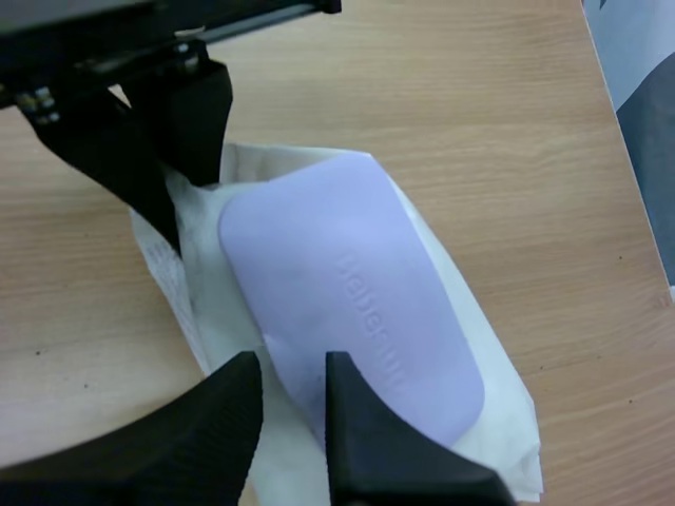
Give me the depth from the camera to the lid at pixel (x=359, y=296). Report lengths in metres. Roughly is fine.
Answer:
About 0.14 m.
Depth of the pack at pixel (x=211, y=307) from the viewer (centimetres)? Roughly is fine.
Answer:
About 13 cm.
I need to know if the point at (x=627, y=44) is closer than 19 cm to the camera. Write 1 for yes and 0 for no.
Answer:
0
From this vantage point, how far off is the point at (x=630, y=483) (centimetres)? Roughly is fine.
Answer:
About 24 cm.
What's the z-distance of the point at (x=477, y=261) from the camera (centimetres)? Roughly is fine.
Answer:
About 25 cm.
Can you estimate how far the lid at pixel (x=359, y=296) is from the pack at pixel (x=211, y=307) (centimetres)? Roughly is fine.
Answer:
About 5 cm.
